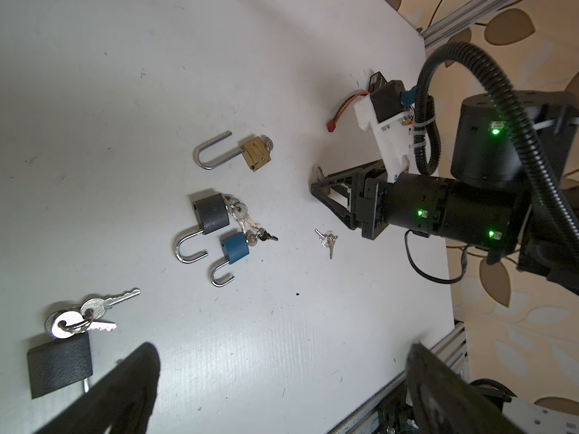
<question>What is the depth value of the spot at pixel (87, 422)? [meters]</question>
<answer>0.061 m</answer>
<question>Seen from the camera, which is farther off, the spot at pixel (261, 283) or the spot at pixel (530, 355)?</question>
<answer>the spot at pixel (530, 355)</answer>
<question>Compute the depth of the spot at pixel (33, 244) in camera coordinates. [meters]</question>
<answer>0.169 m</answer>
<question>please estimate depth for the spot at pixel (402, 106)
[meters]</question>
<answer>0.241 m</answer>
